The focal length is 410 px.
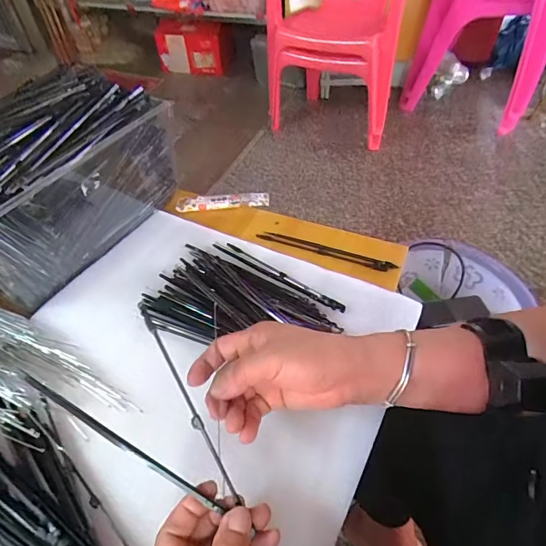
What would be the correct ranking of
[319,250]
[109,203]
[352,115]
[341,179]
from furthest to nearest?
1. [352,115]
2. [341,179]
3. [109,203]
4. [319,250]

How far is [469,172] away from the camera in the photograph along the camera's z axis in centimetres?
145.3

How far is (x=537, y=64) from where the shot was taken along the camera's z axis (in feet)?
4.58

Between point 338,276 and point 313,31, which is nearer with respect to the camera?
point 338,276

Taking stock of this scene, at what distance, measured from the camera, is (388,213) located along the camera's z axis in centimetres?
131.3

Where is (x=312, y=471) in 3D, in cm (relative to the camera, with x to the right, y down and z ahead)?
(3.2, 16.3, 33.8)

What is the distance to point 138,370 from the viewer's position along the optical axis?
0.41 metres

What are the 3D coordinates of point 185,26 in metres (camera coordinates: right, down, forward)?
(-0.460, -1.296, 2.162)

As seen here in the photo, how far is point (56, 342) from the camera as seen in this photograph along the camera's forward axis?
1.398 feet

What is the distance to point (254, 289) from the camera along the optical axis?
0.46 metres

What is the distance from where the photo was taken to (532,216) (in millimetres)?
1271

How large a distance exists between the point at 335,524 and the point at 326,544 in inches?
0.60

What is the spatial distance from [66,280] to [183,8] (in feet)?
6.65

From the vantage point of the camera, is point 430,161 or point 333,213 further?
point 430,161

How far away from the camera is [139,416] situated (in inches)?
14.82

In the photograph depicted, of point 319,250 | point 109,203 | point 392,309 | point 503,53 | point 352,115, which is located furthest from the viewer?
point 503,53

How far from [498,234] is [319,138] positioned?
0.77m

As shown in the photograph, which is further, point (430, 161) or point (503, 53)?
point (503, 53)

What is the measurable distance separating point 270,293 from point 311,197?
0.98 metres

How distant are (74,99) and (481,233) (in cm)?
115.7

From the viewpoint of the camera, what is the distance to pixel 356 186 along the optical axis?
1.44 meters

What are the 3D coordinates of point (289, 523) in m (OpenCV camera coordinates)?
(0.013, 0.194, 0.319)

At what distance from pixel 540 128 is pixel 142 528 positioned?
6.108 feet
